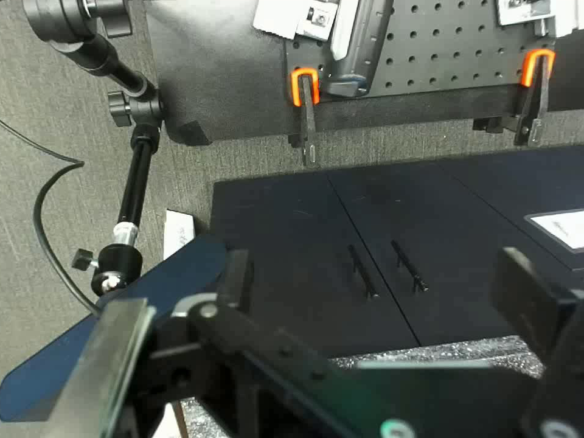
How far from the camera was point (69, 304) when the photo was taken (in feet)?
4.884

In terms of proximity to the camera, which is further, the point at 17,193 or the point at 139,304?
the point at 17,193

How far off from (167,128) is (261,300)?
14.09 inches

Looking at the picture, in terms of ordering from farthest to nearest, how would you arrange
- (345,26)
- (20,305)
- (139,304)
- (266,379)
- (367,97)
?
(20,305) > (367,97) > (345,26) > (139,304) > (266,379)

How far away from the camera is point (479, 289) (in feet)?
2.448

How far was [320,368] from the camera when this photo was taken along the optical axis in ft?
0.284

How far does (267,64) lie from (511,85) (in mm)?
292

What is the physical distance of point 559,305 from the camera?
0.125 meters

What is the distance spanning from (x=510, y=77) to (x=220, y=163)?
36.77 inches

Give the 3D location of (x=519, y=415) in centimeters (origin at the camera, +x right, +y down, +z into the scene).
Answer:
(4.2, 3.6, 8.2)

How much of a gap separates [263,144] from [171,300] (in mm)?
1110

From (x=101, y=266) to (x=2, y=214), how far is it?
4.182 ft

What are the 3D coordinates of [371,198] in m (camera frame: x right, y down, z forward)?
(0.204, -0.054, 1.146)

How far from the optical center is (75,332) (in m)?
0.261

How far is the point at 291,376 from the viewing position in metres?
0.084

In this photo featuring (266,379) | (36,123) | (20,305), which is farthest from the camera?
(20,305)

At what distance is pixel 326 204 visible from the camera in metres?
1.122

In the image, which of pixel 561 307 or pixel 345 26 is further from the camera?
pixel 345 26

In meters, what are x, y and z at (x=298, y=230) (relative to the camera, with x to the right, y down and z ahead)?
(0.016, 0.025, 1.002)

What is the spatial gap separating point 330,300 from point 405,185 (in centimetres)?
56.9

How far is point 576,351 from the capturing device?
0.091 meters

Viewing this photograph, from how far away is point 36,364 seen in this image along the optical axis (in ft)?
0.865
